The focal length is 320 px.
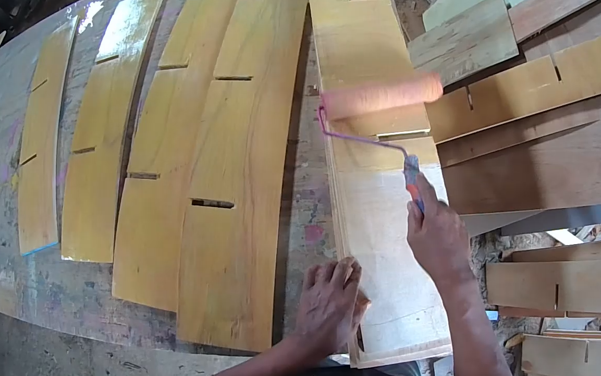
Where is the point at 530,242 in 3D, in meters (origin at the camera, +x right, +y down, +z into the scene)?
(1.112, 0.270, 1.252)

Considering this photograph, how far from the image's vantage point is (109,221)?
66.7 cm

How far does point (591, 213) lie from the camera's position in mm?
1000

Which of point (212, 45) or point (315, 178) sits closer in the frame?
point (315, 178)

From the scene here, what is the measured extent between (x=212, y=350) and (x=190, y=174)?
37.1 centimetres

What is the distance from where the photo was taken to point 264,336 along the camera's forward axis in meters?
0.577

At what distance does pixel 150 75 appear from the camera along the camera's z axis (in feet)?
2.515

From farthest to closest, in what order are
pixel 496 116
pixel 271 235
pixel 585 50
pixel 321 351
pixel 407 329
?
pixel 496 116 → pixel 585 50 → pixel 271 235 → pixel 407 329 → pixel 321 351

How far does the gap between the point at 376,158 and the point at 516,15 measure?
1032 mm

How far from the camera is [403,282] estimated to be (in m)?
0.523

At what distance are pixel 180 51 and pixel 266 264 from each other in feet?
1.932

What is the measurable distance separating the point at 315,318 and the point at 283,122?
1.359 feet

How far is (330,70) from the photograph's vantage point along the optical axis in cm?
64.1

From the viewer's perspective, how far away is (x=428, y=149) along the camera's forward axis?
58.2 centimetres

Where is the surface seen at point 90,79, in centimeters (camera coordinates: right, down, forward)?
(-65.0, -32.3, 78.3)

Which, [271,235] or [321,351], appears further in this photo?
[271,235]

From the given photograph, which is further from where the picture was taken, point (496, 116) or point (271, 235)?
point (496, 116)

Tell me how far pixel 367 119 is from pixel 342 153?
3.35 inches

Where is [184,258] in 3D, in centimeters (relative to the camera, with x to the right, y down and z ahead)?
(-23.8, 13.9, 60.8)

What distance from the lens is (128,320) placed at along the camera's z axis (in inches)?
24.29

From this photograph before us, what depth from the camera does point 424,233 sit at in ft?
1.319

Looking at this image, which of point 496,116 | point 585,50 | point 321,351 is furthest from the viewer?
point 496,116

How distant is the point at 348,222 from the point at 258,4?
0.626 meters
